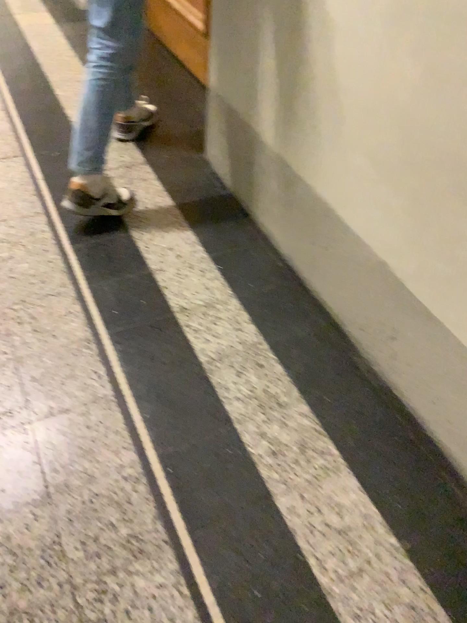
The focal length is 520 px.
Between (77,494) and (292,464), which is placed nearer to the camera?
(77,494)

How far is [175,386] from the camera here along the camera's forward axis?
52.5 inches

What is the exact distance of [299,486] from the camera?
1173 millimetres

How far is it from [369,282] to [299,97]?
57 cm

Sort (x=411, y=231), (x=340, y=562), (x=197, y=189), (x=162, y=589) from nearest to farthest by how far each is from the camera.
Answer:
(x=162, y=589), (x=340, y=562), (x=411, y=231), (x=197, y=189)

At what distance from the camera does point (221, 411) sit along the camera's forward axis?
1.29 metres

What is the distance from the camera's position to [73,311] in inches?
58.4

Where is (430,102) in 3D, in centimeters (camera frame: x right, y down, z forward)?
(39, -40, 102)

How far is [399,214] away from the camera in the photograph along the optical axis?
3.90 ft

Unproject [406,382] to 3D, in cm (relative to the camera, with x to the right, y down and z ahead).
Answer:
(45, 20, 135)

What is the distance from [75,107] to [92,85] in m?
0.93

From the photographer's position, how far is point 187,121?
2350mm

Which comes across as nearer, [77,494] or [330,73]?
[77,494]

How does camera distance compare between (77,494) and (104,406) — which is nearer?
(77,494)

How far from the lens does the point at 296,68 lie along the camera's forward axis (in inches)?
56.9

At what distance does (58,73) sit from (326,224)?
5.93 ft

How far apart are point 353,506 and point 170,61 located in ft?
7.77

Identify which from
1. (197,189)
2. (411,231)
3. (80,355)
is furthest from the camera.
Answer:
(197,189)

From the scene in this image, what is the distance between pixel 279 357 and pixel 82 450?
56cm

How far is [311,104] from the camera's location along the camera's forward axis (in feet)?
4.67

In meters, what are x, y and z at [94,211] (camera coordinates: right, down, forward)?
(-0.46, -0.31, 1.74)

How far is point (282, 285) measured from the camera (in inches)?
64.4

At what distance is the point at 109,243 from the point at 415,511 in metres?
1.20
